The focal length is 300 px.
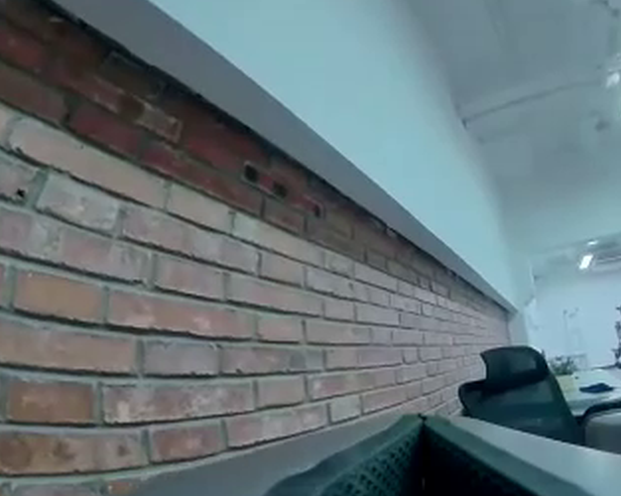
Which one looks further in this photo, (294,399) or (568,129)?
(568,129)

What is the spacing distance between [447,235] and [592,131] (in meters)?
2.732

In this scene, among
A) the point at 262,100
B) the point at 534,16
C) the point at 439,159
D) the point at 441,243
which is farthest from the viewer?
the point at 534,16

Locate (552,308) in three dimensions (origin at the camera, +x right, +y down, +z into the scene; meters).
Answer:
(3.405, 0.861, 3.278)

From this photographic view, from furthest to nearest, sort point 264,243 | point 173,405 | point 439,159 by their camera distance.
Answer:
point 439,159 > point 264,243 > point 173,405

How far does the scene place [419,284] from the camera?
1.126 meters

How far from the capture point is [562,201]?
2678mm

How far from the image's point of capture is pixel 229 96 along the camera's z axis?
52.0 centimetres

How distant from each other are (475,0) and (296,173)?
2017mm

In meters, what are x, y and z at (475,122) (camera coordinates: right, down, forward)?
(1.353, -1.149, 2.245)

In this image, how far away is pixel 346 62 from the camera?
29.50 inches

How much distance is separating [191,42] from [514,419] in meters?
1.405

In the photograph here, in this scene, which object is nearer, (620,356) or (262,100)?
(262,100)

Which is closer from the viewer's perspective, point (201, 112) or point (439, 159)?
point (201, 112)

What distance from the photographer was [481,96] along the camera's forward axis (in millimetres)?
2057

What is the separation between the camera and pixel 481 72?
2.032 m

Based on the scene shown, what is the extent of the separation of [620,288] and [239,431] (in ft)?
16.188

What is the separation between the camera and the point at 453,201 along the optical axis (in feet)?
4.262

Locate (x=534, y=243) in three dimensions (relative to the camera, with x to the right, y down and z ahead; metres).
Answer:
(2.597, -0.104, 2.858)

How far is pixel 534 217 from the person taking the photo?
2.883 m

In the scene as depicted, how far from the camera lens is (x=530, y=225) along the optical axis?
114.60 inches

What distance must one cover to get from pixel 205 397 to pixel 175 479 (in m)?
0.125

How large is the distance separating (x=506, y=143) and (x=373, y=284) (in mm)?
2791
